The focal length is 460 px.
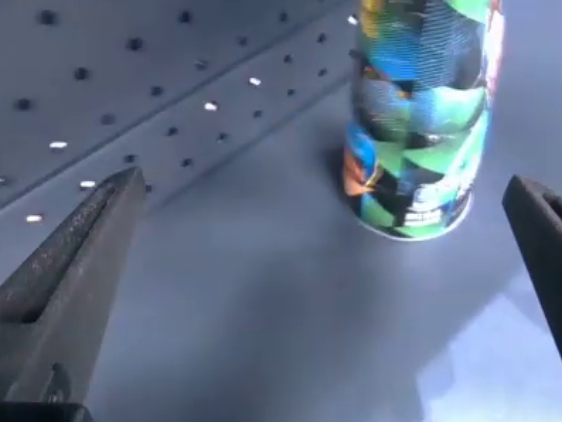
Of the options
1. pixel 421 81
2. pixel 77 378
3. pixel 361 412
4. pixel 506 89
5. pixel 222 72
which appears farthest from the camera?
pixel 506 89

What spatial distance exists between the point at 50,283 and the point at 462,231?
0.20 m

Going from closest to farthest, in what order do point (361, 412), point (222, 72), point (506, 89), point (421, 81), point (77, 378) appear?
point (77, 378), point (421, 81), point (361, 412), point (222, 72), point (506, 89)

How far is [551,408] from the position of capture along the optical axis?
0.18 metres

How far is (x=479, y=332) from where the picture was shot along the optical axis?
20.3 centimetres

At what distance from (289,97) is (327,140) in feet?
0.11

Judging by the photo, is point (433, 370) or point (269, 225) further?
point (269, 225)

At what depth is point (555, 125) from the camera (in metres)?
0.27

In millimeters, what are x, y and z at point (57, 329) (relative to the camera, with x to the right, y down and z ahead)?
(-39, 21, 81)

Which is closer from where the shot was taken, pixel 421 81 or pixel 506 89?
pixel 421 81

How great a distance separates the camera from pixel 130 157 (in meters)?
0.22

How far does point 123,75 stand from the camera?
0.19 meters

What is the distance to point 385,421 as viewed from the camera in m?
0.18

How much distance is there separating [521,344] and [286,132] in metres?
0.16

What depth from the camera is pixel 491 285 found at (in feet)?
0.71

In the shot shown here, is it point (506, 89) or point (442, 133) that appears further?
point (506, 89)

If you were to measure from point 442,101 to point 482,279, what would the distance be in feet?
0.33

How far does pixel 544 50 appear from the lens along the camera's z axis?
1.033 feet

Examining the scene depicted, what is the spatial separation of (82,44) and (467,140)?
149 millimetres

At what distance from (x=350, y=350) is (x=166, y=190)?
12.4cm

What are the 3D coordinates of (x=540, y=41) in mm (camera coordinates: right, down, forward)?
(182, -119, 321)

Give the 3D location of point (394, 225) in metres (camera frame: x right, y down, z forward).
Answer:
(0.052, 0.007, 0.212)

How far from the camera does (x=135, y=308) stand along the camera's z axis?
0.22 meters
